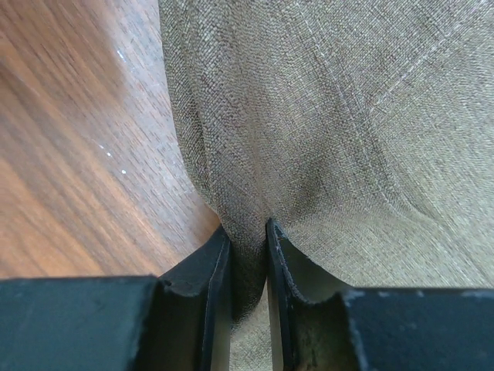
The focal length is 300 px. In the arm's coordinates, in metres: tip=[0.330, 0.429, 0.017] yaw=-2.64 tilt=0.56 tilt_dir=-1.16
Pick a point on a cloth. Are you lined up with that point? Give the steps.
Cloth: at (335, 119)
Spot straight below the gripper: (250, 226)
Offset right in the picture ≈ 0.038 m
Offset up in the picture ≈ 0.052 m
Picture right, in the arm's axes = (cos(yaw), sin(yaw)) = (cos(-2.64), sin(-2.64)) = (-0.877, -0.481)
Picture up, in the arm's axes = (-sin(yaw), cos(yaw)) = (0.481, -0.877)
Move = offset right × picture right + offset up × picture up = 0.038 × (-0.877, -0.481) + 0.052 × (0.481, -0.877) = (-0.008, -0.064) m
New position = tip + move = (0.330, 0.429) + (-0.008, -0.064) = (0.322, 0.365) m
Length of the move = √((-0.008)² + (-0.064)²) = 0.064 m
Lined up (within 0.02 m)? 0.064 ≥ 0.02, so no
